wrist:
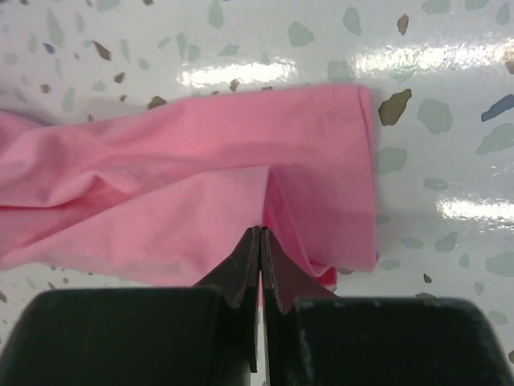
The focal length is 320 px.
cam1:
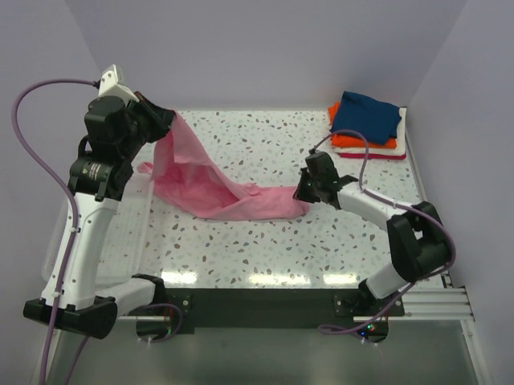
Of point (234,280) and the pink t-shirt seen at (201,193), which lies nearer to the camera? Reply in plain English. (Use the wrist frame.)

point (234,280)

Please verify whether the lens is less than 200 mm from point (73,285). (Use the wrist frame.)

No

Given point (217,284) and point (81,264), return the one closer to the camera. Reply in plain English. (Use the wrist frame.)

Point (217,284) is in front.

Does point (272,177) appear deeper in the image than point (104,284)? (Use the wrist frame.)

No

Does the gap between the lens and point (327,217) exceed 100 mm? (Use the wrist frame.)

Yes

